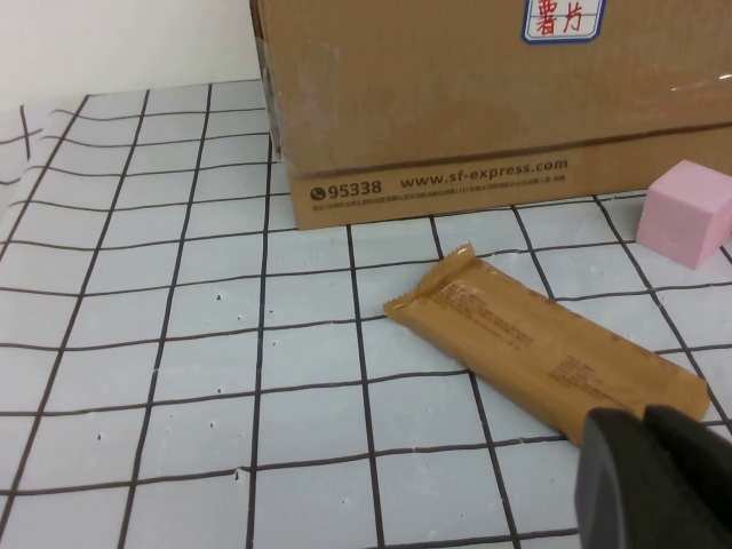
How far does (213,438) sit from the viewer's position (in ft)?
0.974

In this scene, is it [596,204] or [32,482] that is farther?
[596,204]

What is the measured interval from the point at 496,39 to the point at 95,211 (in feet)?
0.867

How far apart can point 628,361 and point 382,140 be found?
0.164m

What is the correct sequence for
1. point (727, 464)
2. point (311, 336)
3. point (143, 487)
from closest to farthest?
point (727, 464) → point (143, 487) → point (311, 336)

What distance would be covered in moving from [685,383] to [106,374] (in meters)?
0.258

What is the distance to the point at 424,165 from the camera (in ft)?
1.242

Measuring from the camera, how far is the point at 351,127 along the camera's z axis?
355 mm

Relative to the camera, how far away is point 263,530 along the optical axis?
0.263m

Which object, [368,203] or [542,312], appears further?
[368,203]

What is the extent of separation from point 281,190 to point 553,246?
0.172m

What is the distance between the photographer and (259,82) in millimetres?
559

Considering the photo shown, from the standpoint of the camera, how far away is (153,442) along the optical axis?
0.978 ft

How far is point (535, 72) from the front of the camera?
0.347 meters

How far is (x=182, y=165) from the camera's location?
0.473 metres

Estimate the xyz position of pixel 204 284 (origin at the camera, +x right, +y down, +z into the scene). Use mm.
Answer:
(-86, 0, 376)

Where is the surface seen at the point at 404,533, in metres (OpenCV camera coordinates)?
(0.016, 0.093, 0.258)

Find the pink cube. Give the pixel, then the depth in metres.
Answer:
(686, 211), 0.346 metres
